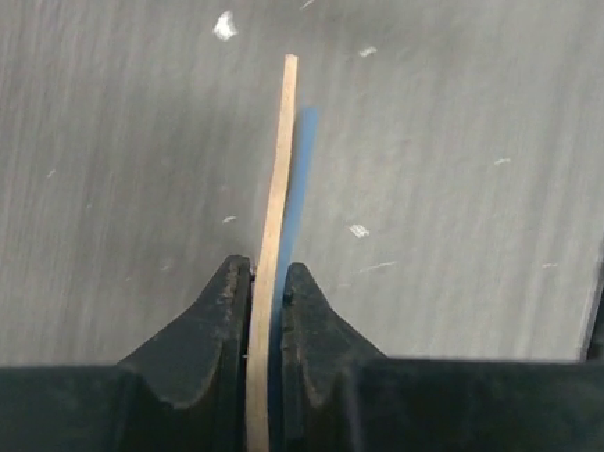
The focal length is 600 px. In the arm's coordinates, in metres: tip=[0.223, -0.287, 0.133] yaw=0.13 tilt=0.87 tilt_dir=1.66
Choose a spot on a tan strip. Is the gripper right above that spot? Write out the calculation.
Tan strip: pixel (265, 287)
Going straight down, the gripper lands at: (254, 240)
Gap right in the image ≈ -0.001 m
Gap up in the image ≈ 0.002 m
Image right, in the arm's axes = (cos(yaw), sin(yaw)) = (cos(0.13), sin(0.13)) = (0.992, 0.130)
Image up, in the arm's axes = (-sin(yaw), cos(yaw)) = (-0.130, 0.992)
Move = gap right · image right + gap up · image up = -0.001 · (0.992, 0.130) + 0.002 · (-0.130, 0.992) = (-0.001, 0.002) m
New position = tip + move = (0.223, -0.287) + (-0.001, 0.002) = (0.222, -0.285) m
Length of the move = √((-0.001)² + 0.002²) = 0.002 m
Lined up (within 0.02 m)? 0.002 < 0.02, so yes
